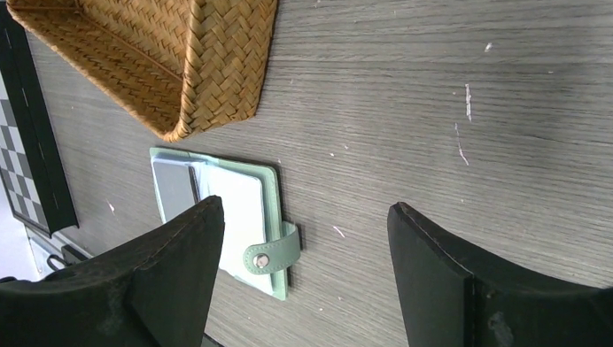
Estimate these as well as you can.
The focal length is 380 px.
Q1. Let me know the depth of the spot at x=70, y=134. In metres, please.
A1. 0.483 meters.

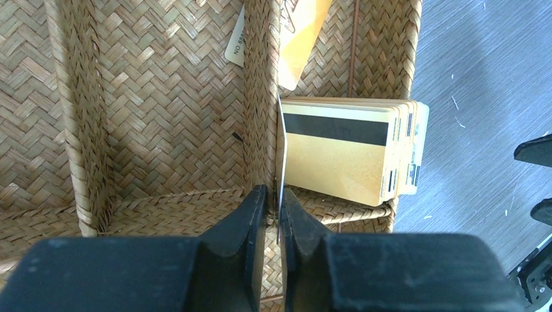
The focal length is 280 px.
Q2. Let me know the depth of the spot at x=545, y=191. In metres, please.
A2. 0.345 meters.

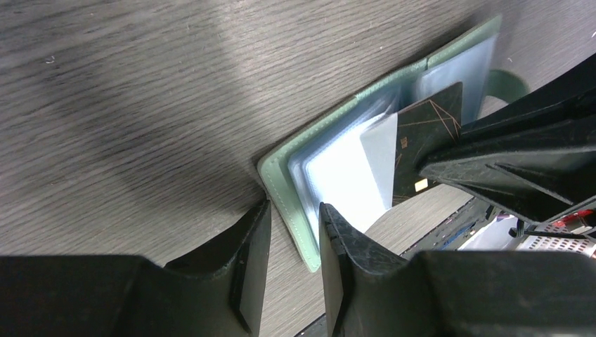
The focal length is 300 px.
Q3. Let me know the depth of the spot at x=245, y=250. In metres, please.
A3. 0.086 meters.

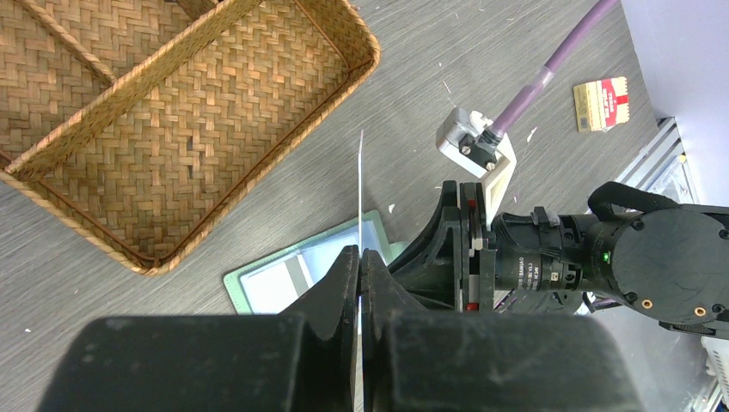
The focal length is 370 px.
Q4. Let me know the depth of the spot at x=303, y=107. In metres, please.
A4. 0.343 meters.

